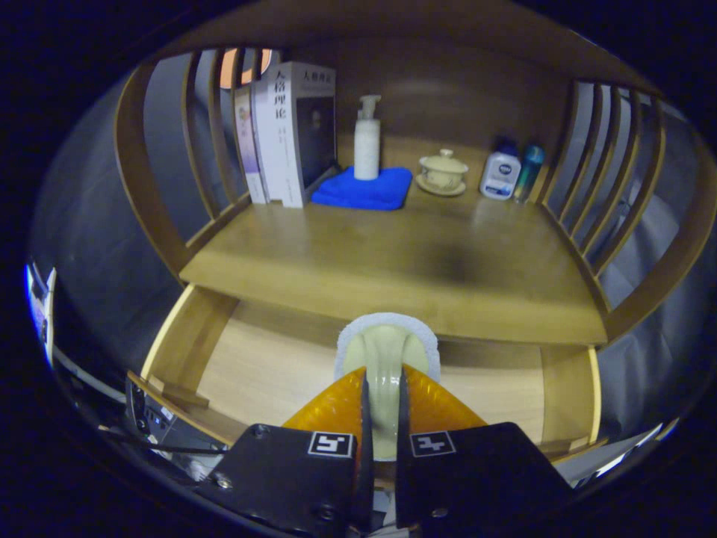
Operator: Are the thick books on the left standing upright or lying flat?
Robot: Standing upright
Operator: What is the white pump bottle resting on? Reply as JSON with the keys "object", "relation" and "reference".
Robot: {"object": "white pump bottle", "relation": "on", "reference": "folded blue cloth"}
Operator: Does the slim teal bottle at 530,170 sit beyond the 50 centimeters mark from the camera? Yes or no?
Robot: No
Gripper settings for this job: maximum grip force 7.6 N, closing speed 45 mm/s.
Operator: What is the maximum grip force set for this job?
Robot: 7.6 N
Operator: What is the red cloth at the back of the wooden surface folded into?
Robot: The cloth is blue, not red, and it is folded into a flat pad.
